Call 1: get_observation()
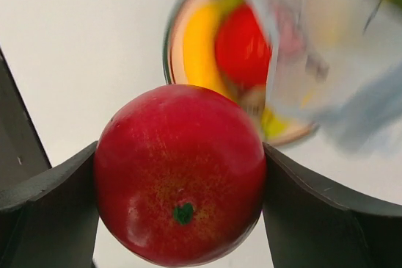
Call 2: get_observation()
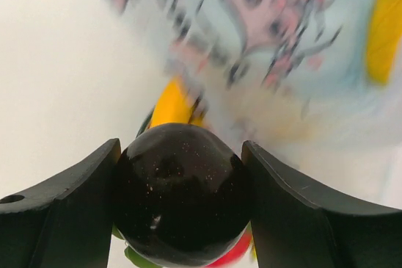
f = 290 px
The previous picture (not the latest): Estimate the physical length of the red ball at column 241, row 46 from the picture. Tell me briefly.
The overall length of the red ball at column 241, row 46 works out to 0.068 metres.
